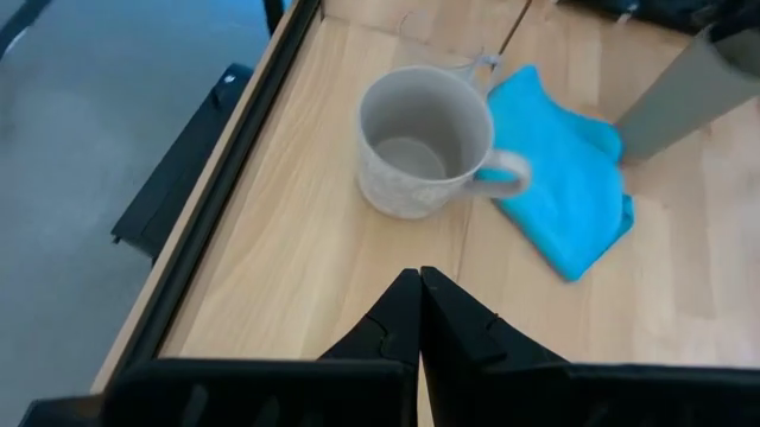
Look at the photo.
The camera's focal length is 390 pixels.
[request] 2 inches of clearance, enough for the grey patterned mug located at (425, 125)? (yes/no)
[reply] No.
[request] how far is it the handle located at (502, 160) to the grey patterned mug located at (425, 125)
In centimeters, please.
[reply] The distance is about 9.4 centimeters.
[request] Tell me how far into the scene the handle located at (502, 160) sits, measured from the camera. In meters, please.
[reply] The depth is 0.288 meters.
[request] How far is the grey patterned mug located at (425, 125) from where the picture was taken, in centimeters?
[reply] It's about 35.4 centimeters away.
